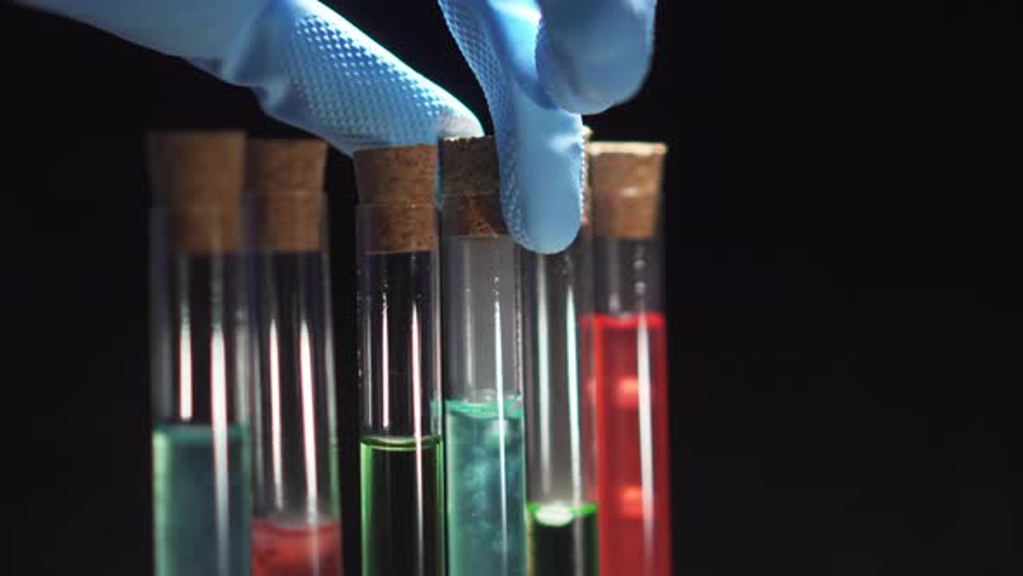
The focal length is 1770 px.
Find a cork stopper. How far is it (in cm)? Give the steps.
Pixel: (198, 188)
Opposite edges: (184, 130), (212, 250)
Apparent size = √((212 - 184)² + (250 - 130)²) = 123 px
Physical size ≈ 2.3 cm
Depth = focal length × physical size / apparent size = 1770 × 2.3 / 123 = 33.1 cm
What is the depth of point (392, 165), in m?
0.364
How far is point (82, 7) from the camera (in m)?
0.395
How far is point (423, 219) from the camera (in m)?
0.367
